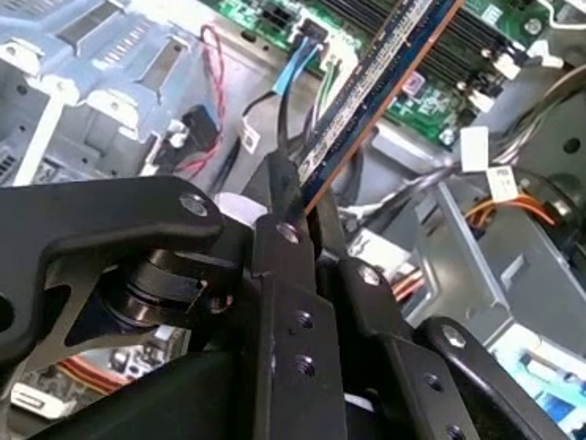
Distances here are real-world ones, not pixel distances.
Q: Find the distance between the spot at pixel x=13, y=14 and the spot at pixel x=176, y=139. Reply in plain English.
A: Best guess: 3.6 inches.
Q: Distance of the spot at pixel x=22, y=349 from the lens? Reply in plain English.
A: 2.6 inches.
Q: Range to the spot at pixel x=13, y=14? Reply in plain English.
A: 9.0 inches, roughly.
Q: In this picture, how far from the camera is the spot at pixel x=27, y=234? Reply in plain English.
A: About 3.2 inches from the camera.
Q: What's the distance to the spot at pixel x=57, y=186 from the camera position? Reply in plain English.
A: 3.6 inches or so.
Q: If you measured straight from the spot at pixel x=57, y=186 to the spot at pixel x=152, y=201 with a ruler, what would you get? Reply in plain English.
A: roughly 0.6 inches
